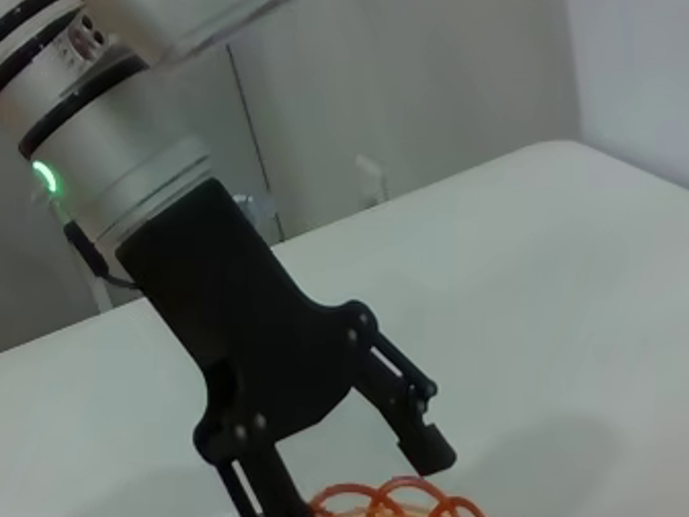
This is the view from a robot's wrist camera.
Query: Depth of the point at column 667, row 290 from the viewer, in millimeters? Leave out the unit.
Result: 700
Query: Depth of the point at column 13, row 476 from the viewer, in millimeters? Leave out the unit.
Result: 658
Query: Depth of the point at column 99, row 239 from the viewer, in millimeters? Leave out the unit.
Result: 422
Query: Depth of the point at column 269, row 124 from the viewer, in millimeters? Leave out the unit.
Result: 2104
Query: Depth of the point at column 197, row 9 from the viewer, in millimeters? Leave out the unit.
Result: 379
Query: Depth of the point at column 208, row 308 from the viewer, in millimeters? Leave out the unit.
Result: 426
